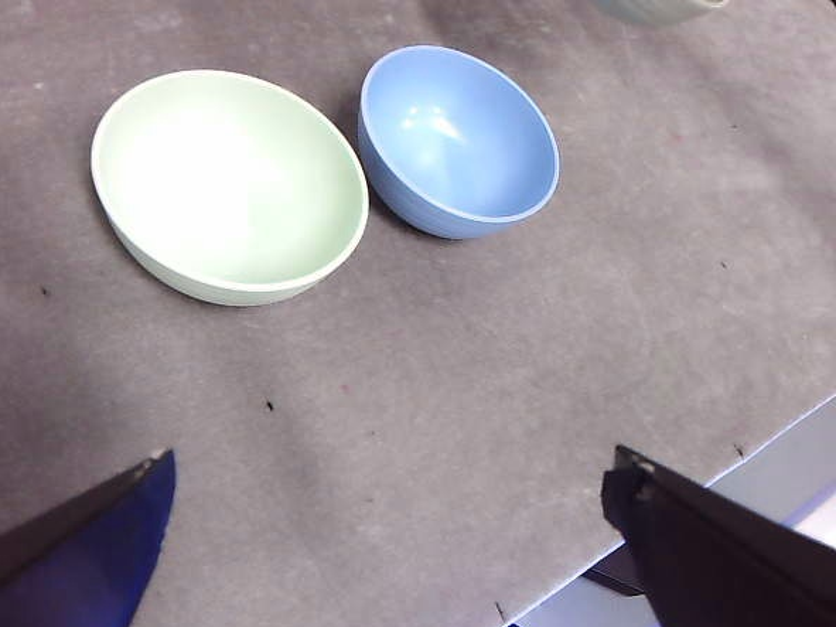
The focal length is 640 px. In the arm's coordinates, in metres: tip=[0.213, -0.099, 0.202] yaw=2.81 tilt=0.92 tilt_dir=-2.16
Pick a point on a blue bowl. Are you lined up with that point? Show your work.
Blue bowl: pixel (460, 154)
Going straight down, the gripper lands at: (261, 603)
Error right in the picture ≈ 0.109 m
Error up in the picture ≈ 0.298 m
Picture right, in the arm's axes = (cos(yaw), sin(yaw)) = (cos(2.81), sin(2.81)) = (-0.946, 0.326)
Picture up, in the arm's axes = (-sin(yaw), cos(yaw)) = (-0.326, -0.946)
Move = error right × picture right + error up × picture up = 0.109 × (-0.946, 0.326) + 0.298 × (-0.326, -0.946) = (-0.200, -0.246) m
Goal = tip + move = (0.213, -0.099) + (-0.200, -0.246) = (0.013, -0.345) m
Length of the move = √((-0.200)² + (-0.246)²) = 0.317 m
Lined up (within 0.02 m)? 0.317 ≥ 0.02, so no
